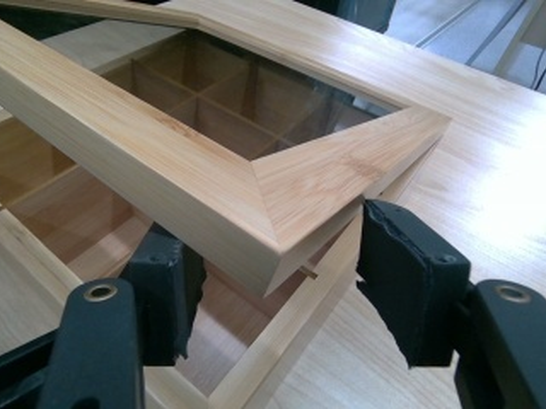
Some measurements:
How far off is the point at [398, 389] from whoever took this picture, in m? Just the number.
0.213

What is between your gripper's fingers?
The corner of a wooden-framed lid

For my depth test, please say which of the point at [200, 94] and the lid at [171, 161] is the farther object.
point at [200, 94]

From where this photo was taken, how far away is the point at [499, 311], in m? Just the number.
0.062

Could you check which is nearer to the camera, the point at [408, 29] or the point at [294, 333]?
point at [294, 333]

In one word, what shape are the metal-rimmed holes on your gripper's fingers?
Round

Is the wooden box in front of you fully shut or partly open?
Partly open

